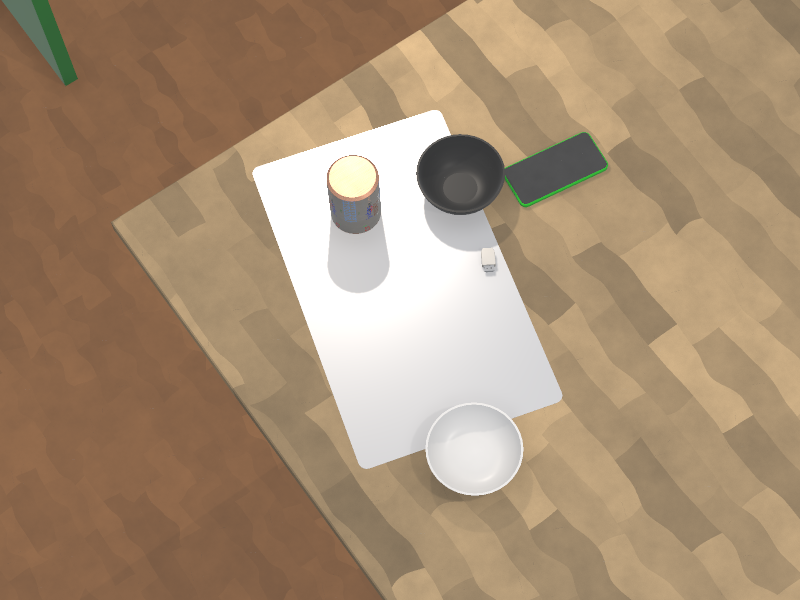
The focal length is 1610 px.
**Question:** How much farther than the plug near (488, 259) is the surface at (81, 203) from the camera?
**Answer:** Around 1.07 m.

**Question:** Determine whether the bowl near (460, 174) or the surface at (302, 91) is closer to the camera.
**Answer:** The bowl near (460, 174).

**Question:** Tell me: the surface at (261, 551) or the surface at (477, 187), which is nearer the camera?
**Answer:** The surface at (477, 187).

